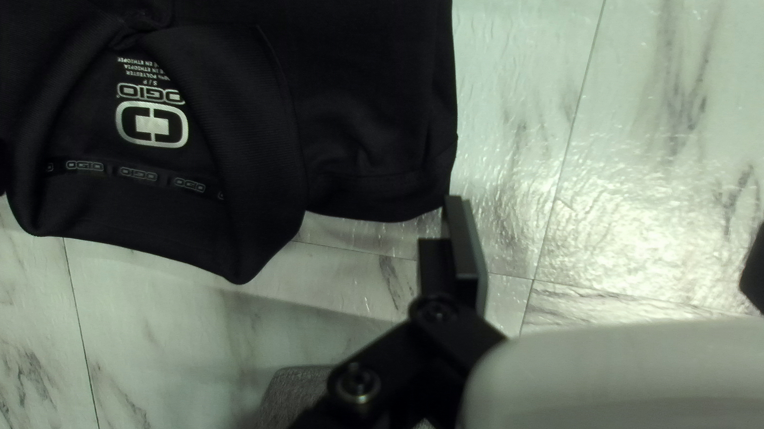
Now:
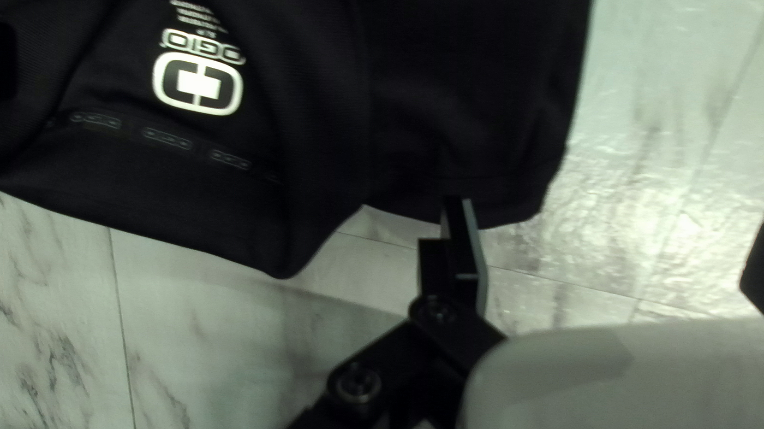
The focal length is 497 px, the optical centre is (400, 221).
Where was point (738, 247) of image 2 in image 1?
[608, 227]
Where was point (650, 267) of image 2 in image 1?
[537, 250]
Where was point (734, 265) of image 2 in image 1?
[609, 243]
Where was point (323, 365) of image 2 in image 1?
[266, 362]
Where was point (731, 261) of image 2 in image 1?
[604, 239]
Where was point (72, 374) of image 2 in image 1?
[39, 388]
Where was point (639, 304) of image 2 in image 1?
[534, 284]
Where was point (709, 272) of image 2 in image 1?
[588, 251]
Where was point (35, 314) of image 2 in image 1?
[2, 332]
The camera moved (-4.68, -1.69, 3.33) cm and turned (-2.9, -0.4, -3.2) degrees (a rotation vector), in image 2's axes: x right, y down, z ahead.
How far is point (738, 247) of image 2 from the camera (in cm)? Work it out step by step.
Same point in image 1: (608, 227)
Lens distortion: small
With the camera's turn undone = (608, 227) rotated by (2.9, 0.4, 3.2) degrees = (612, 214)
Shift in x = 612 - 738 = -126 px
Pixels from centre = 612 - 400 = 212 px
Depth = (focal length * move right - pixels from centre * move ahead) / shift = (497 * (-4.68) - 212 * 3.33) / (-126) = (-2325.96 - 705.96) / (-126) = -3031.92 / (-126) = 24.1 cm
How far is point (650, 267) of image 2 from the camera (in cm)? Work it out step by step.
Same point in image 1: (537, 250)
Lens distortion: small
With the camera's turn undone = (537, 250) rotated by (2.9, 0.4, 3.2) degrees = (539, 233)
Shift in x = 539 - 650 = -111 px
Pixels from centre = 539 - 400 = 139 px
Depth = (focal length * move right - pixels from centre * move ahead) / shift = (497 * (-4.68) - 139 * 3.33) / (-111) = (-2325.96 - 462.87) / (-111) = -2788.83 / (-111) = 25.1 cm
